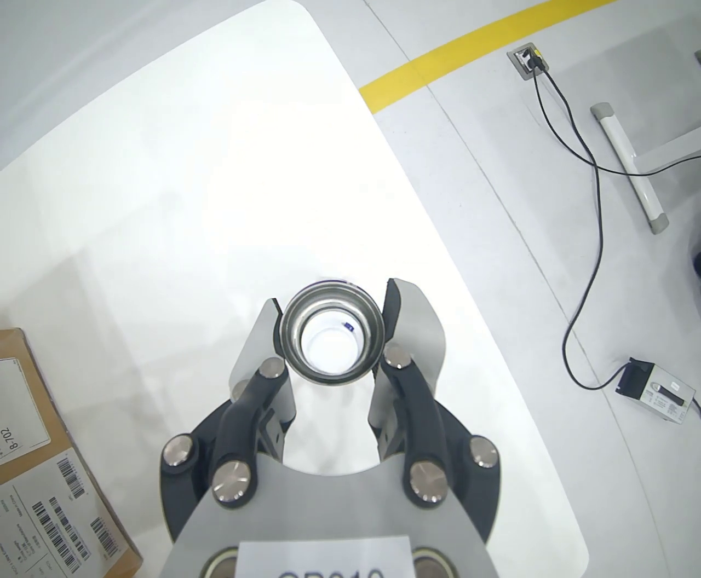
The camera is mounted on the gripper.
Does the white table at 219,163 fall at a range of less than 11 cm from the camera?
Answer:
no
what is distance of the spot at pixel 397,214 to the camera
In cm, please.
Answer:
21.2 cm
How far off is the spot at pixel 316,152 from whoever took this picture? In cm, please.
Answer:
21.2 cm
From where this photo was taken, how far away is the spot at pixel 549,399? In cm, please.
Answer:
85.7 cm
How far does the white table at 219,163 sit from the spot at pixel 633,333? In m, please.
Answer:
1.297 m
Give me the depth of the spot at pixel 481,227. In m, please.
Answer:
0.851 m
